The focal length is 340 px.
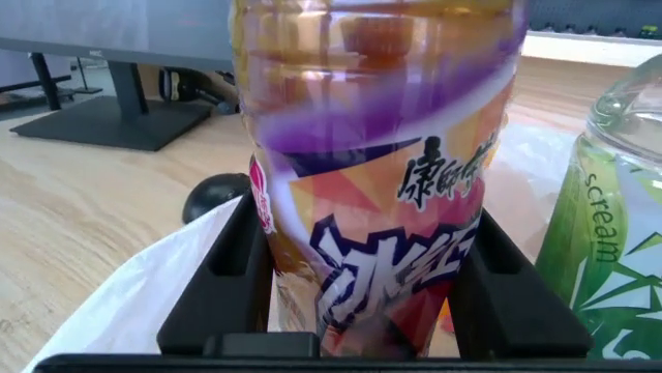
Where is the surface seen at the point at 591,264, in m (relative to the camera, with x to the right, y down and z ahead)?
(0.102, 0.031, 0.133)

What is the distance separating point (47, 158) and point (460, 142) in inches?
21.43

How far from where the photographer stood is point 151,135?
0.49 m

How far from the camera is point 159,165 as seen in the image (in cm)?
43.8

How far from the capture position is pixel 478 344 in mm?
78

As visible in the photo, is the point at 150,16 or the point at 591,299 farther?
the point at 150,16

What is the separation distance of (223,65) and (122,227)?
0.802 feet

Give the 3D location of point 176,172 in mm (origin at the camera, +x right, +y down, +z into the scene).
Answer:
(-192, -18, 420)

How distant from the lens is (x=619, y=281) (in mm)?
128

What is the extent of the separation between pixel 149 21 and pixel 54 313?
38.6cm

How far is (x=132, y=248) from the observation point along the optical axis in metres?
0.29

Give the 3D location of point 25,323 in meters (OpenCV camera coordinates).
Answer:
(-0.200, 0.089, 0.221)

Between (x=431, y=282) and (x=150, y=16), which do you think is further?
(x=150, y=16)

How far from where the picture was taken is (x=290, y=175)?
0.07 m

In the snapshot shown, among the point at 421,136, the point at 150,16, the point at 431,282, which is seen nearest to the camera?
the point at 421,136

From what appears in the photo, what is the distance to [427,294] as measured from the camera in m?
0.08

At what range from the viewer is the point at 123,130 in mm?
506

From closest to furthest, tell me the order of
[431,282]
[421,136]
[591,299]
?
[421,136] < [431,282] < [591,299]

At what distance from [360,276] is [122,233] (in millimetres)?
308

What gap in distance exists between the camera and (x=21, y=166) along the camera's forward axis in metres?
0.41

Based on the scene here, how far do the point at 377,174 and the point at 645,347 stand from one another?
6.04 inches

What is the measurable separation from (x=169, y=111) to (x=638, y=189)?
0.62 metres

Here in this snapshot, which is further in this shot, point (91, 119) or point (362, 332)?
point (91, 119)
